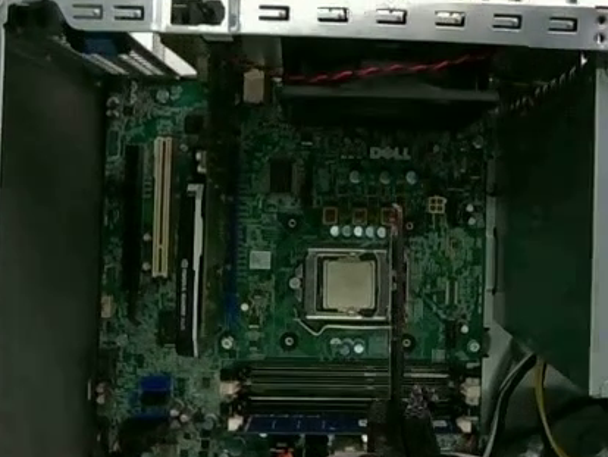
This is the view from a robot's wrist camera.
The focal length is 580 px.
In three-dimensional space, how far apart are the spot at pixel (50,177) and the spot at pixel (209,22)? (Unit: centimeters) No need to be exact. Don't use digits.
fifteen centimetres
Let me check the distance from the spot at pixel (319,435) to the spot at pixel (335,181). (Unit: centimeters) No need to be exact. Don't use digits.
sixteen centimetres
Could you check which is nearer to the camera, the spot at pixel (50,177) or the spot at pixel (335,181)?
the spot at pixel (50,177)
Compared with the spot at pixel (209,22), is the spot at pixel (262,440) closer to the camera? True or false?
false
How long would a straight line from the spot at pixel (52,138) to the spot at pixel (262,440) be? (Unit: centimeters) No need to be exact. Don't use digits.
twenty-two centimetres
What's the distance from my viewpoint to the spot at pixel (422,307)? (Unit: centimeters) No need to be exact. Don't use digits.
thirty-seven centimetres
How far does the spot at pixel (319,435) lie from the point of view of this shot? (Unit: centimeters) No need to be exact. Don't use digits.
thirty-six centimetres
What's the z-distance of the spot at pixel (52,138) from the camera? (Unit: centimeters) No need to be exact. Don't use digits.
thirty-two centimetres
